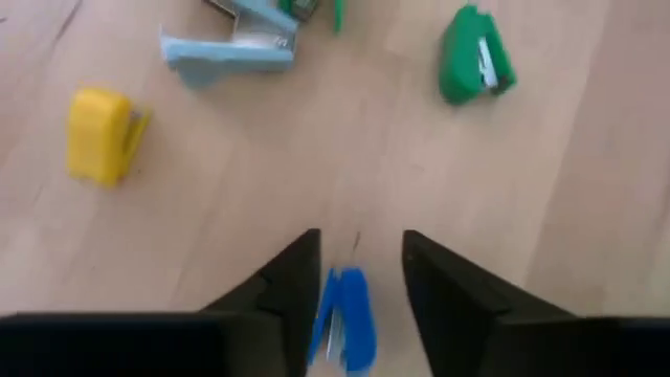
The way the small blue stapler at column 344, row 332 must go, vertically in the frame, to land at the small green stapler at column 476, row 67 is up.
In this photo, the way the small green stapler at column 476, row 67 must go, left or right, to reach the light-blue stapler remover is left.
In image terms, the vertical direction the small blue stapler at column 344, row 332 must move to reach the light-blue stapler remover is up.
